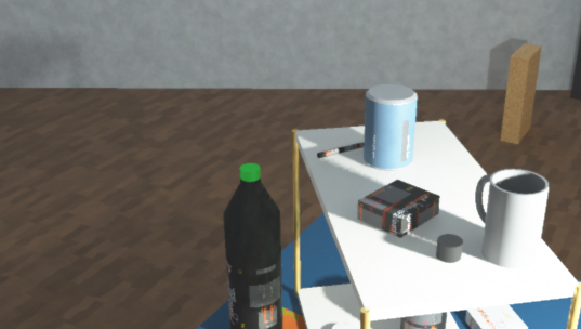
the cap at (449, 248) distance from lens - 0.9 m.
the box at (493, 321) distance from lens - 1.3 m.
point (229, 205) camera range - 1.2 m.
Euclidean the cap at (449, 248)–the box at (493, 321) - 0.4 m.
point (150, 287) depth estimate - 2.6 m.
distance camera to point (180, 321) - 2.5 m.
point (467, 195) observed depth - 1.0 m.
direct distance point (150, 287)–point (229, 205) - 1.6 m.
